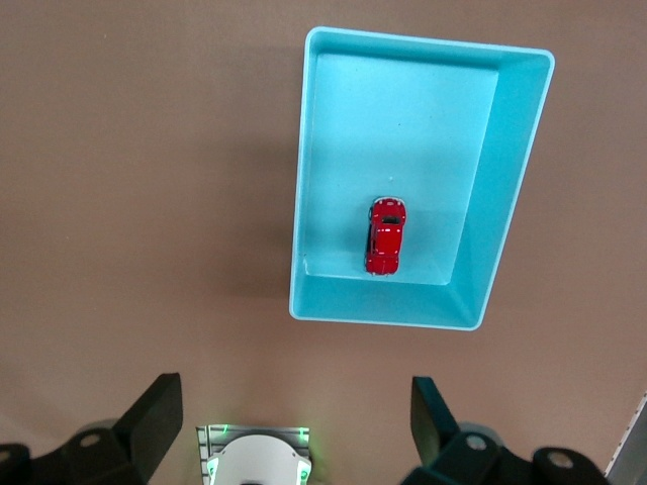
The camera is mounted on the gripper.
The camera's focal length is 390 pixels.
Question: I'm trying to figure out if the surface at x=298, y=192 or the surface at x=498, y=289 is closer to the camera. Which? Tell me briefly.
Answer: The surface at x=298, y=192, it seems.

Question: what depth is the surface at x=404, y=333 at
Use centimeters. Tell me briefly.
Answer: That's 61.4 cm.

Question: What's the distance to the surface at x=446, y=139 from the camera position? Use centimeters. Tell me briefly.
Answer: Its depth is about 49.7 cm.

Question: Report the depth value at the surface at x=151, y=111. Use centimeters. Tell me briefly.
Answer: I'd say 47.8 cm.

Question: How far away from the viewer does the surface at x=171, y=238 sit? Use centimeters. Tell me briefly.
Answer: About 54.5 cm.

